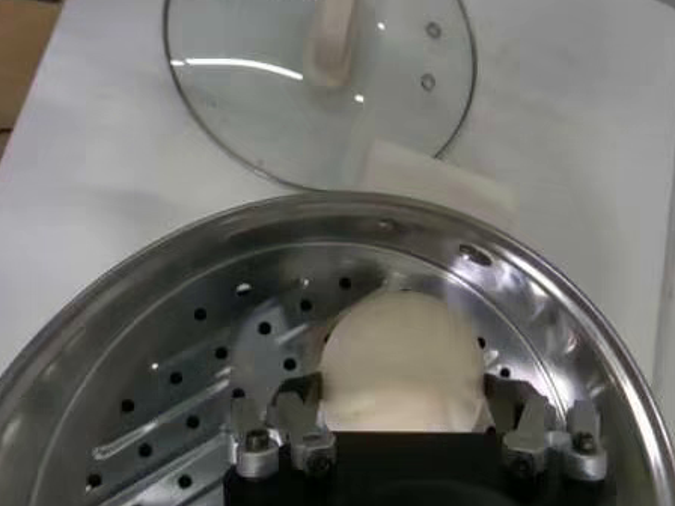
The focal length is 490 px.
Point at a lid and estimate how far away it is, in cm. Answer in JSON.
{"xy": [317, 73], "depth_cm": 40.6}
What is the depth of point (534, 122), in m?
0.48
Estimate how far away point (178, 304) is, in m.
0.25
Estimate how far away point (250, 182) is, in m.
0.41
